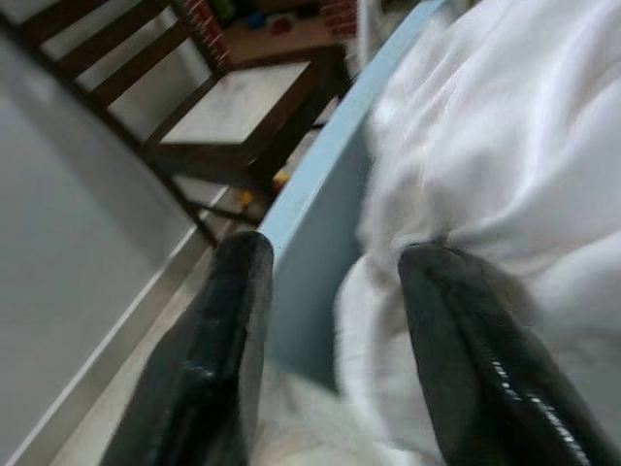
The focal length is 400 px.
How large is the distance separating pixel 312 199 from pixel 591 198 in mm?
178

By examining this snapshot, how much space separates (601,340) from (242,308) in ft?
0.23

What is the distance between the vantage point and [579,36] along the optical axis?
0.09 metres

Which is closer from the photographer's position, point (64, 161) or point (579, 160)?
point (579, 160)

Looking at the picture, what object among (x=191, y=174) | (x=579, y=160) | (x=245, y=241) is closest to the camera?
(x=579, y=160)

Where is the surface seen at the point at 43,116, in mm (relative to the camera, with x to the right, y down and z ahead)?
(-605, -263, 853)

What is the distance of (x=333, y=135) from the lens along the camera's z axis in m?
0.27

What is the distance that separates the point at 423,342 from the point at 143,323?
3.841 ft

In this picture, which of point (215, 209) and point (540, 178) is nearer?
point (540, 178)

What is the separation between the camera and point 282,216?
0.23 metres

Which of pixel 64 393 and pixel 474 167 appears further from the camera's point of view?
pixel 64 393

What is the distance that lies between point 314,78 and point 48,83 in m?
0.59

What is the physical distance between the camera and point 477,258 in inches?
3.50

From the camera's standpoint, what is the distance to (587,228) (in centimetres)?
7.4

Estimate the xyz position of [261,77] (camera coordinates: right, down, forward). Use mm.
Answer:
(-137, -381, 943)

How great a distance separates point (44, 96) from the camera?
85.2cm

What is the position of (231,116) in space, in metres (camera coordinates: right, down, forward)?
(-0.193, -0.263, 0.870)

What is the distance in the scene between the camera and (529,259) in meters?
0.08

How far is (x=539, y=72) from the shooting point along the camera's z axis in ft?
0.29

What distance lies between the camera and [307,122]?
0.82 meters

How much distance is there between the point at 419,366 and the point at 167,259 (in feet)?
3.87

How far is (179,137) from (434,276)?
92.0 cm

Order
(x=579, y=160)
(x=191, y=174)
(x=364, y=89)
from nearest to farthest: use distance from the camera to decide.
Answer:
(x=579, y=160)
(x=364, y=89)
(x=191, y=174)
